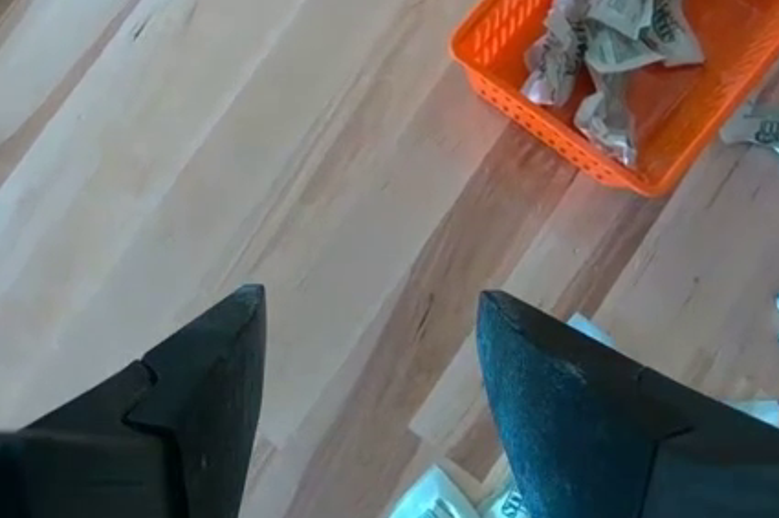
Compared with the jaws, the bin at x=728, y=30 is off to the right.
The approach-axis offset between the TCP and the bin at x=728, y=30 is 227mm.
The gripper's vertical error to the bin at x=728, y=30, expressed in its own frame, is 43mm up.
